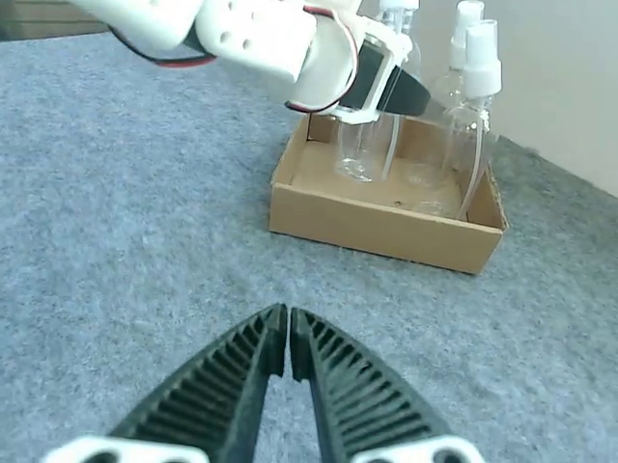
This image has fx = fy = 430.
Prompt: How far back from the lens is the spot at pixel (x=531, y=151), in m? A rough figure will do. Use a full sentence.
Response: Measured from the camera, the spot at pixel (x=531, y=151) is 0.47 m away.

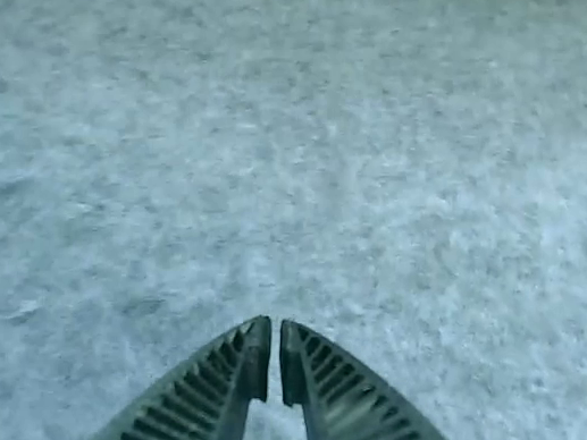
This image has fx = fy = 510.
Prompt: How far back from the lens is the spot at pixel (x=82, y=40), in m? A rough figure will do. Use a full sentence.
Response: Measured from the camera, the spot at pixel (x=82, y=40) is 0.23 m away.

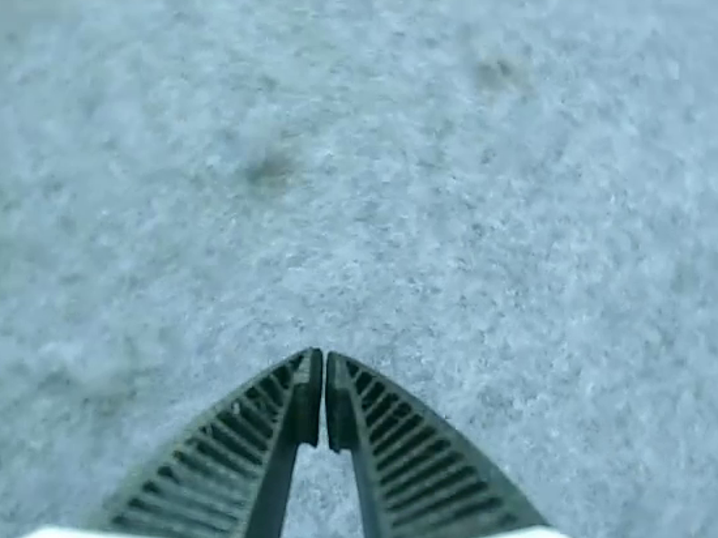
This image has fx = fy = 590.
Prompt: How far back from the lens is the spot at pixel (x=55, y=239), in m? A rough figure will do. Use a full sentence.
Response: Measured from the camera, the spot at pixel (x=55, y=239) is 0.18 m away.

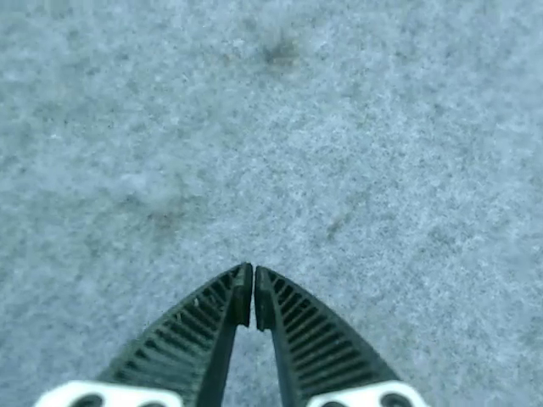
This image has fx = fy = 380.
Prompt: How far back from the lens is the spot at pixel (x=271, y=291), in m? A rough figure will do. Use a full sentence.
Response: Measured from the camera, the spot at pixel (x=271, y=291) is 0.11 m away.

